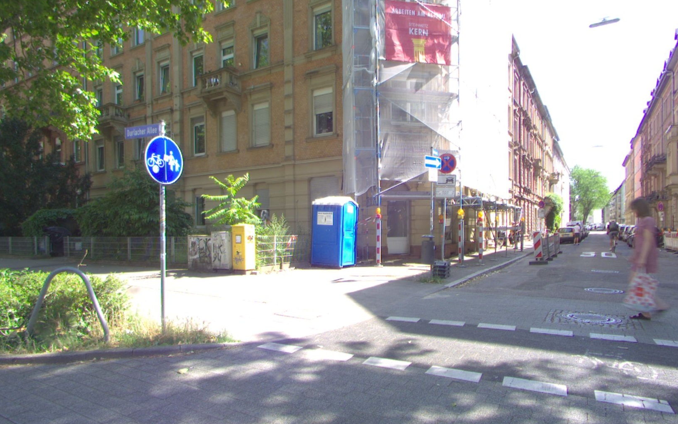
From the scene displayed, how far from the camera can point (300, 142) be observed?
18406 millimetres

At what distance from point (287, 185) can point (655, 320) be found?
14.6 metres

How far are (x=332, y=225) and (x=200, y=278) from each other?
439cm

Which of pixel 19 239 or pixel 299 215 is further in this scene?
pixel 19 239

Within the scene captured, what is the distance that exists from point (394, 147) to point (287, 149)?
5403mm

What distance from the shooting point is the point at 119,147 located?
1051 inches

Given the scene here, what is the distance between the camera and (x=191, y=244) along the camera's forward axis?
12.6 metres

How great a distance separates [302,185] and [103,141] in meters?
17.0

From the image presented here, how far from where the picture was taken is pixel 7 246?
938 inches

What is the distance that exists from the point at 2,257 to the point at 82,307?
62.2 ft

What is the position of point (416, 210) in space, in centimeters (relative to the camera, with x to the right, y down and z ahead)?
(327, -8, 1727)

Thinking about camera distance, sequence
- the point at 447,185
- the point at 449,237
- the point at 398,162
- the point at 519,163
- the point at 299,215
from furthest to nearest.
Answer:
the point at 519,163 → the point at 449,237 → the point at 299,215 → the point at 398,162 → the point at 447,185

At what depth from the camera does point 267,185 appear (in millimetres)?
19796

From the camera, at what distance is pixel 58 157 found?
83.3ft

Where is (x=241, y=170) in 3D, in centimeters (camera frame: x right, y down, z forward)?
(-478, -194, 2034)

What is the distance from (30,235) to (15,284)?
17.1m

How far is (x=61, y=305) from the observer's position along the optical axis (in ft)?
17.6

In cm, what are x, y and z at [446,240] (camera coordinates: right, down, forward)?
(435, 112, 1662)

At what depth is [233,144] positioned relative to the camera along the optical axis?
69.0 feet

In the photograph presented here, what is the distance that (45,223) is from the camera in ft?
65.8

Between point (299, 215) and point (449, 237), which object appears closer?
point (299, 215)

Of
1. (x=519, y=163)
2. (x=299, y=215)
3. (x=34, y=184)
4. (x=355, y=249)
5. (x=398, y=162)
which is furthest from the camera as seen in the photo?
(x=519, y=163)

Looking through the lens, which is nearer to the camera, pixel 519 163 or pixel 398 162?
pixel 398 162
